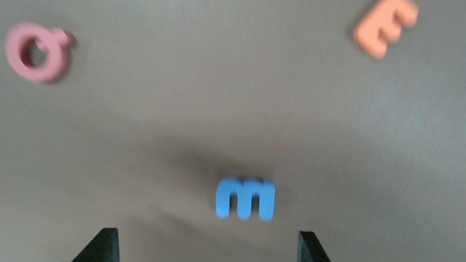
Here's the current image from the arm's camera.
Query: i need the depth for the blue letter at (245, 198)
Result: 193 mm
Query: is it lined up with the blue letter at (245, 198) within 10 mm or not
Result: no
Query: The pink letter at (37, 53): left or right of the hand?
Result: left
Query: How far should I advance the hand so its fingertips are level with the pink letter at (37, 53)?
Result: 27 mm
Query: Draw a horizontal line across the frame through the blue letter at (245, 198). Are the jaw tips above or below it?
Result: below
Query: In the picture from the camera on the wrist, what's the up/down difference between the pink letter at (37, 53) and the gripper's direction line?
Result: 106 mm up
